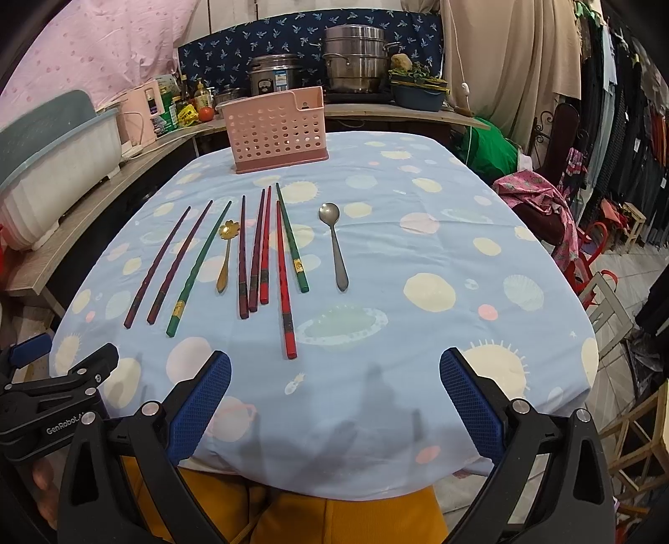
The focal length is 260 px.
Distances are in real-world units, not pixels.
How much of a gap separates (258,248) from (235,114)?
0.299 m

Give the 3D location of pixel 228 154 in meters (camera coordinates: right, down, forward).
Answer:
(-0.280, -0.328, 0.572)

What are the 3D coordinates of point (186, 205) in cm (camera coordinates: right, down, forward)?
(-26.2, -13.3, 38.5)

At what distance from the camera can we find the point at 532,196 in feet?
2.783

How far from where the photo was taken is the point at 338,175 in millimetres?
399

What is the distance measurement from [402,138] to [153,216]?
0.598 metres

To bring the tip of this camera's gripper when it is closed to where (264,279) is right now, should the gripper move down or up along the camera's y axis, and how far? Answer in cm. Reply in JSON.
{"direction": "up", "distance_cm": 3.8}

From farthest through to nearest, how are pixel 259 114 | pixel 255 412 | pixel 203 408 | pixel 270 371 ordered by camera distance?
1. pixel 259 114
2. pixel 270 371
3. pixel 255 412
4. pixel 203 408

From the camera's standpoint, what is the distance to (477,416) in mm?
73

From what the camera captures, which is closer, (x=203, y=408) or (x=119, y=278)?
(x=203, y=408)

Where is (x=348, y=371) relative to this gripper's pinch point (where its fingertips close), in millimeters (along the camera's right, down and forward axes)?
(8, 28, 48)

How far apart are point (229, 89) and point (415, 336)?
1447mm

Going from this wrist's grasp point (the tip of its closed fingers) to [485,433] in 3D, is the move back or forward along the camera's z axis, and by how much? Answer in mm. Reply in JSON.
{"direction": "back", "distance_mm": 64}

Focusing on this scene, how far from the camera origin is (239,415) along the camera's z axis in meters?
0.156

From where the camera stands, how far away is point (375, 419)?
0.152 metres

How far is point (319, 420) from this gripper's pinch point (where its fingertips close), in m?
0.061

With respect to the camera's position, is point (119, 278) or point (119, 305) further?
point (119, 278)

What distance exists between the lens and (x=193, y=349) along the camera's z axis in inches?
7.64

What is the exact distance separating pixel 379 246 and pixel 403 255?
0.092ft

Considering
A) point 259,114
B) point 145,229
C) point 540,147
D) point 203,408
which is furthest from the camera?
point 540,147

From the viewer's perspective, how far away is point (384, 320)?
20.7 cm

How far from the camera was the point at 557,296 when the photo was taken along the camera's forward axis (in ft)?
0.673

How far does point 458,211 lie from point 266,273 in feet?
0.849

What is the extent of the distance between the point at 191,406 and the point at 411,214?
307 mm

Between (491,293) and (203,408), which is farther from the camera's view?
(491,293)

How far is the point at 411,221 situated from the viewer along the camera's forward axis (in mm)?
300

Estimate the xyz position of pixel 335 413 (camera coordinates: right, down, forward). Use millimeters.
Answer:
(-1, 88, 157)
